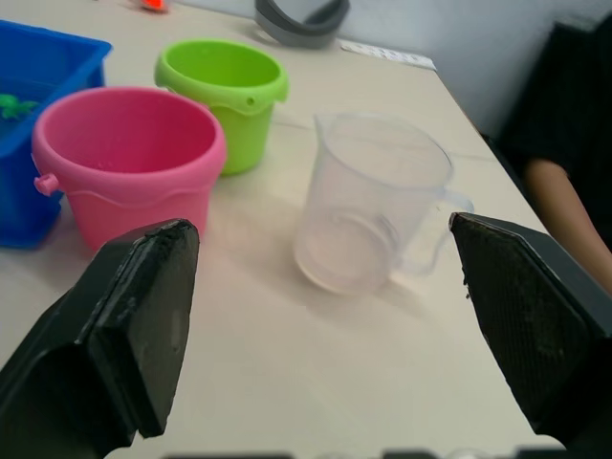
Operator: Depth estimate for the surface at [226, 53], please. Report lengths in m. Digits only.
Robot: 0.352
Operator: If I'm looking through this camera, how far away is the surface at [70, 135]? Report lengths in m. Digits only.
Robot: 0.231
Operator: Pick the nearer of the surface at [185, 222] and the surface at [542, 44].
Robot: surface at [185, 222]
Operator: Which is the closer of the two, the surface at [460, 140] or the surface at [588, 290]?
Robot: surface at [588, 290]
Operator: Length of the straight line joining the surface at [542, 44] and the surface at [588, 290]? Report lengths in m. Digits only.
Robot: 0.959
